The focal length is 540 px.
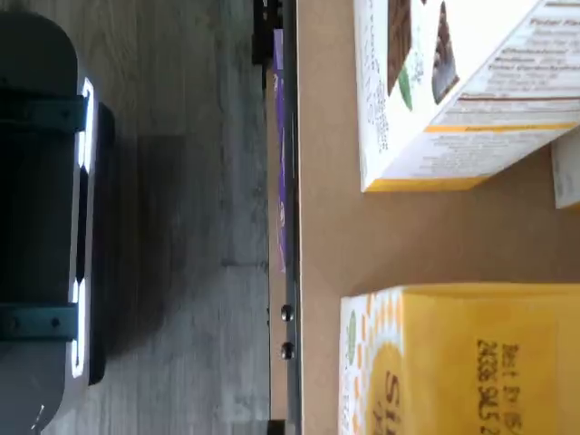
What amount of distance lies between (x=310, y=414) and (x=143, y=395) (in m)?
0.786

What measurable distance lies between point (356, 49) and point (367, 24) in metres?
0.033

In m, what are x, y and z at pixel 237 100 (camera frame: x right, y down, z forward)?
(-0.115, -0.245, 1.051)

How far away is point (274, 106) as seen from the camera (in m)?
0.974

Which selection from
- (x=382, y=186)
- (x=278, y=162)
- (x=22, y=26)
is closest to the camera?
(x=382, y=186)

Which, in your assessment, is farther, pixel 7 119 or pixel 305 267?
pixel 7 119

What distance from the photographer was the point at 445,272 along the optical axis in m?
0.259

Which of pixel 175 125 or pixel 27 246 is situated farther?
pixel 175 125

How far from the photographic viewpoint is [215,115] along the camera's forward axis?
3.421ft

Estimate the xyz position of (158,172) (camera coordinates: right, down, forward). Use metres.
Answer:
(-0.260, -0.102, 1.017)

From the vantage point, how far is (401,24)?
0.177m

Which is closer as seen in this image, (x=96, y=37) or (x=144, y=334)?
(x=144, y=334)

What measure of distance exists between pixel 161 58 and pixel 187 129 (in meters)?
0.148

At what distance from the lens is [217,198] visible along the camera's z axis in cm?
101.7

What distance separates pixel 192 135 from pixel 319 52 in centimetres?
79.6

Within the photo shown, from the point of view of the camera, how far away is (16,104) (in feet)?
2.078

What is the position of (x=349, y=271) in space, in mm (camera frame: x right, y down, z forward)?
(24, 21, 255)

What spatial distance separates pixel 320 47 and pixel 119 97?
85.3 cm

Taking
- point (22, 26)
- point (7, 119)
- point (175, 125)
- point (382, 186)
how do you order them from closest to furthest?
point (382, 186) < point (7, 119) < point (22, 26) < point (175, 125)

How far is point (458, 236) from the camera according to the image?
0.262 meters

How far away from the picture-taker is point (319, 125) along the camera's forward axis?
26.5 centimetres

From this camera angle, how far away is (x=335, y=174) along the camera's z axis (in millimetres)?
262

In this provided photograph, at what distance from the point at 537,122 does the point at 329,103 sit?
0.121 m
